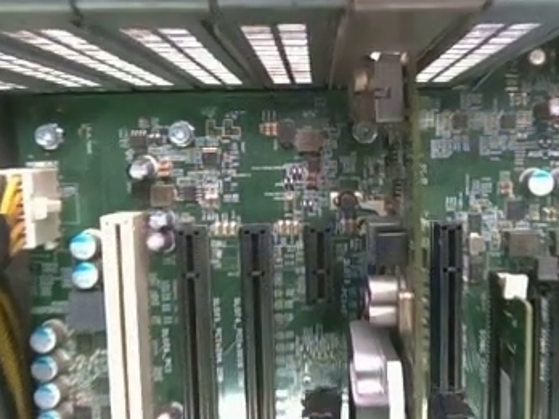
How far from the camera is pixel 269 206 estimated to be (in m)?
0.21

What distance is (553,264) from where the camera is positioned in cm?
18.4

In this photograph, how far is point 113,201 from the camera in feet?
0.69

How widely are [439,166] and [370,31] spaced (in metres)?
0.10

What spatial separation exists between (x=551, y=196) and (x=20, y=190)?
6.40 inches

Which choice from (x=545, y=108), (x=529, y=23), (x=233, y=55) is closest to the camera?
(x=529, y=23)

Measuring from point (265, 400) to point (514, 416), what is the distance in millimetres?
81

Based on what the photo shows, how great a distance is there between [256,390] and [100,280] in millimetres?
62

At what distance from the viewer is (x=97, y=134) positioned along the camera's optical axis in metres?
0.21

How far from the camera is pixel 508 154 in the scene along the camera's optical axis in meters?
0.20

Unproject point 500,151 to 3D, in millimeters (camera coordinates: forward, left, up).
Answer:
(200, -72, 19)

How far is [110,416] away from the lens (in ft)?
0.70

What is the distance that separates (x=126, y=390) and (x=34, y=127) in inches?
3.47

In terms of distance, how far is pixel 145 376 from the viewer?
20.6 centimetres

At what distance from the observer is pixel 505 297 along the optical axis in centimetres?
18.7

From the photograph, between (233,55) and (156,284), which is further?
(156,284)

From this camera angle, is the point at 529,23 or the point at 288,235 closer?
the point at 529,23

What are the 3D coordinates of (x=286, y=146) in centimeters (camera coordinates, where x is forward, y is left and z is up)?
(20.4, -0.3, 2.0)

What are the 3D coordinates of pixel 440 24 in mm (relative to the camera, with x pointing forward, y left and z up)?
(107, -28, 32)

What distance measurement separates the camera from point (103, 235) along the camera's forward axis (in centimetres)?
19.8

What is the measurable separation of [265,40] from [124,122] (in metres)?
0.10

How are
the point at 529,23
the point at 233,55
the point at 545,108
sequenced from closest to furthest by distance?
1. the point at 529,23
2. the point at 233,55
3. the point at 545,108

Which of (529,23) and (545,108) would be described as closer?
(529,23)
